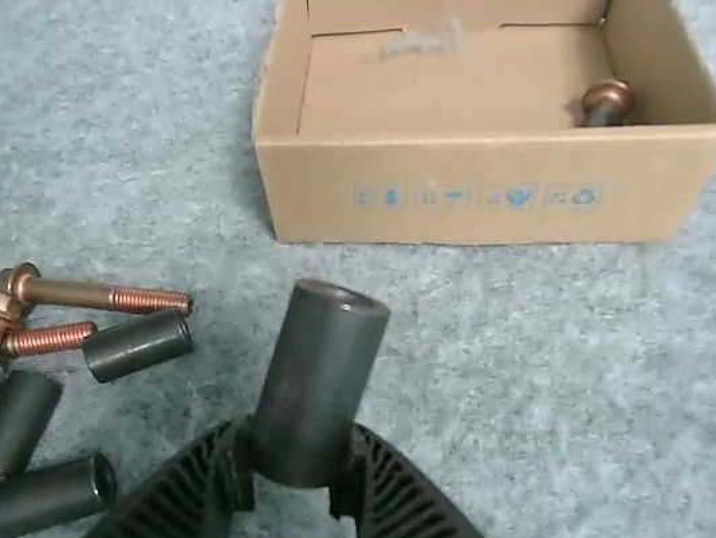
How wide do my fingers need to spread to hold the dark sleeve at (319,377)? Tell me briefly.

The dark sleeve at (319,377) is roughly 19mm across.

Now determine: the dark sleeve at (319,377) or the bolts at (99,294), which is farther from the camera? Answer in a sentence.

In this photo, of the dark sleeve at (319,377) and the bolts at (99,294), the more distant one is the bolts.

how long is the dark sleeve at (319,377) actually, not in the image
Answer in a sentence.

The longest side of the dark sleeve at (319,377) is approximately 38mm.

